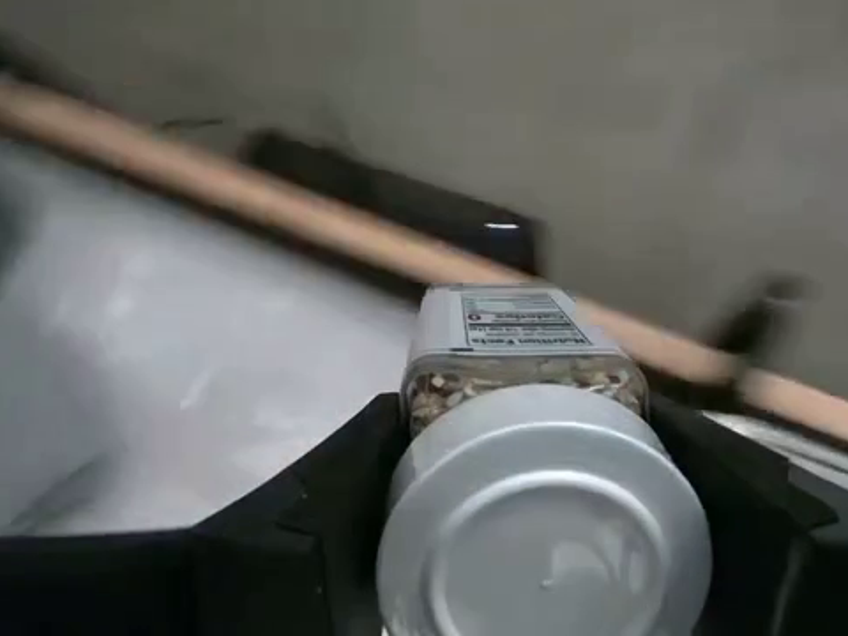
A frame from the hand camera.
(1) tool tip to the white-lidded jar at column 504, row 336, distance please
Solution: 18 mm.
